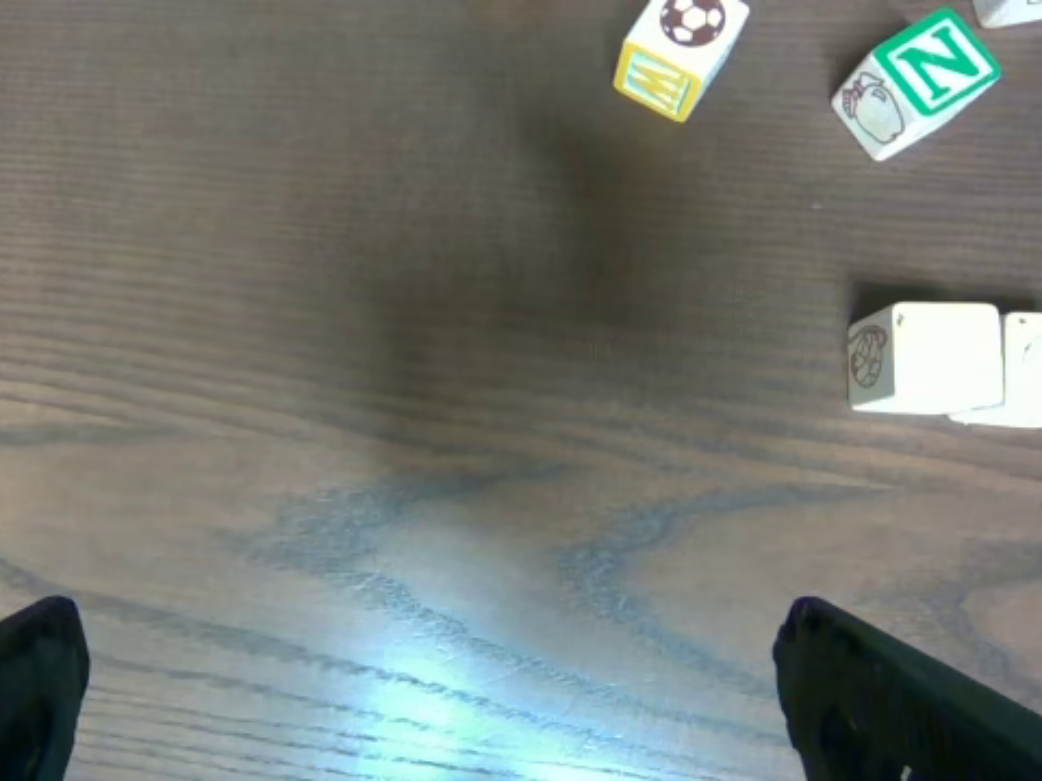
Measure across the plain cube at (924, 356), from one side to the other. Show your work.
True size ~ 3.3 cm
Opposite edges: (924, 304), (924, 413)
Size in pixels = 413 - 304 = 109 px
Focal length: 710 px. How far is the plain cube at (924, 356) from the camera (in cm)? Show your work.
Depth = focal length * true size / size in pixels = 710 * 3.3 / 109 = 21.5 cm
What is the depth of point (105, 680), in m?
0.254
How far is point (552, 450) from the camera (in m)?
0.246
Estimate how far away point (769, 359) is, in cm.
24.2
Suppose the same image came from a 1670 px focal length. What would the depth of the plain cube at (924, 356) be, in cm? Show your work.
Depth = focal length * true size / size in pixels = 1670 * 3.3 / 109 = 50.6 cm
